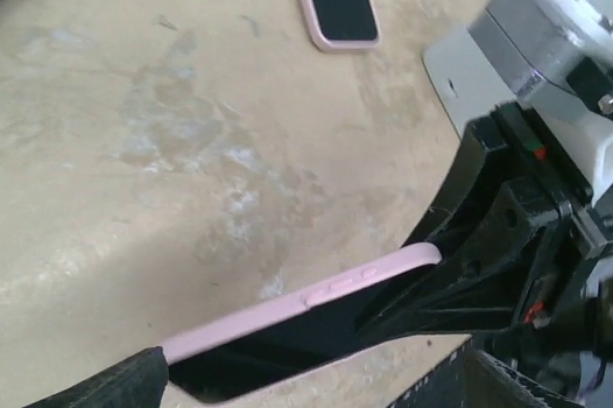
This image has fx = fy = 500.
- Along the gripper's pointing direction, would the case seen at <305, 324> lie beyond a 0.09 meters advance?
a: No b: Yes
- a
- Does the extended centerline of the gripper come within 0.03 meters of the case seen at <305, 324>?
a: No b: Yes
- a
